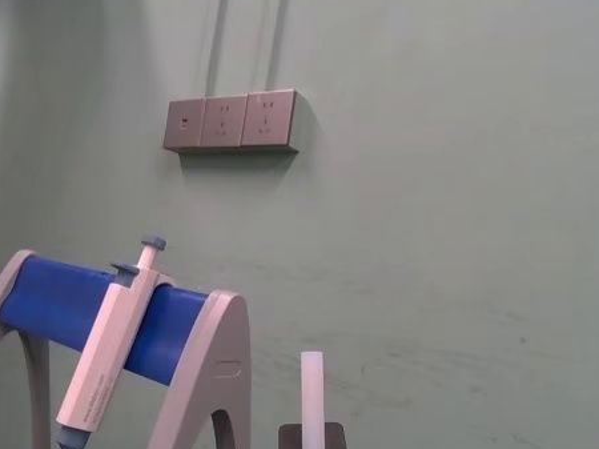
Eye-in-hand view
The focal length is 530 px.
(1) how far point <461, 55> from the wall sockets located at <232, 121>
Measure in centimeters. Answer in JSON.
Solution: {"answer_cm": 35.8}
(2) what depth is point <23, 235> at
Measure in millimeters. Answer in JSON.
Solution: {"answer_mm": 1172}
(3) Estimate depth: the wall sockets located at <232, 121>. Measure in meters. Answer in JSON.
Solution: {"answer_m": 0.855}
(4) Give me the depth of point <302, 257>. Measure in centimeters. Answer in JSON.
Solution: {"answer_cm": 78.0}
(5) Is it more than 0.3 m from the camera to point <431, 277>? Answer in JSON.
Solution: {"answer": true}
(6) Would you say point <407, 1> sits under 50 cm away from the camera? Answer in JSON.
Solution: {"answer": false}
